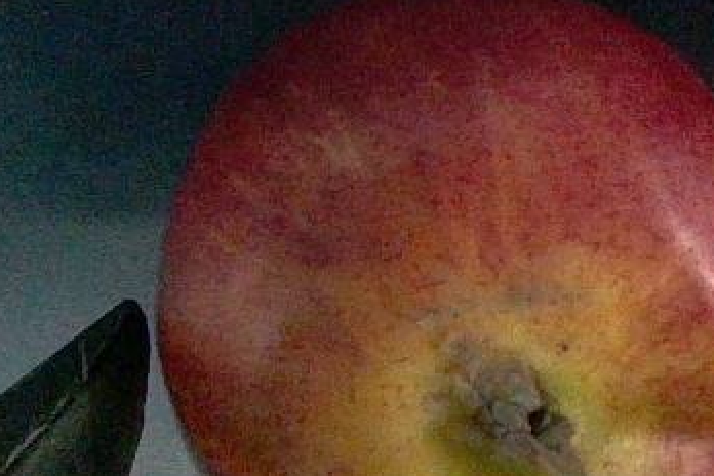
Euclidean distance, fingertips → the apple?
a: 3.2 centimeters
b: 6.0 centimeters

a

